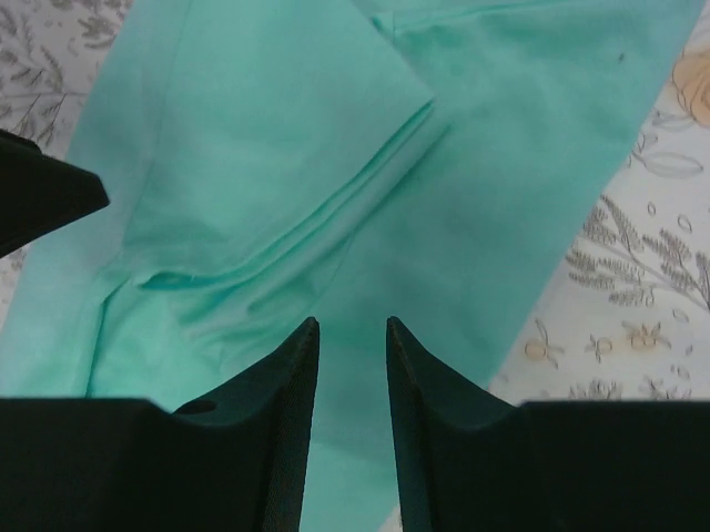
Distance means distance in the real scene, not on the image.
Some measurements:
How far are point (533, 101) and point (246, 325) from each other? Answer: 15.6 centimeters
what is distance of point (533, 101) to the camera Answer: 17.4 centimeters
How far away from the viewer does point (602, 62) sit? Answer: 16.3 centimeters
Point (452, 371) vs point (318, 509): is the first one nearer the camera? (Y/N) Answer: Y
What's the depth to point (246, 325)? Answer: 20.1 centimeters
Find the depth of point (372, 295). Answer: 20.0 centimeters
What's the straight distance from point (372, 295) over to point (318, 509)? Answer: 11.7 centimeters
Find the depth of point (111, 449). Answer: 3.2 centimeters
